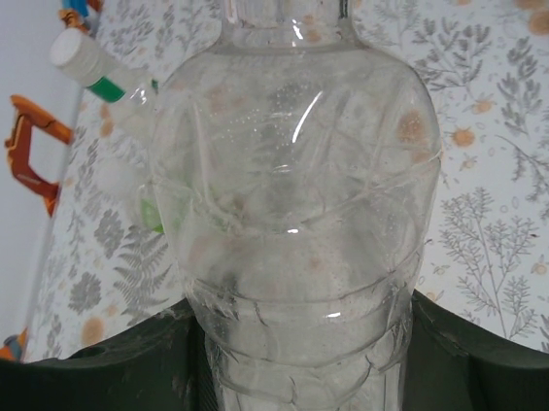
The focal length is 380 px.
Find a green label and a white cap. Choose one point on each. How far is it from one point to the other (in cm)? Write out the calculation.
Green label: at (104, 87), depth: about 35.9 cm
White cap: at (76, 53), depth: about 32.6 cm
Offset across the image: about 1.8 cm
Depth offset = 35.9 - 32.6 = 3.3 cm
Distance = sqrt(offset across the image^2 + depth offset^2) = sqrt(1.8^2 + 3.3^2) = 3.8 cm
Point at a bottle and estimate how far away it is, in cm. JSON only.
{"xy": [294, 344], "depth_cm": 10.7}
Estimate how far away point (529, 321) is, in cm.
32.2
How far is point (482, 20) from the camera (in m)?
0.41
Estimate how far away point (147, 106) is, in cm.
39.2
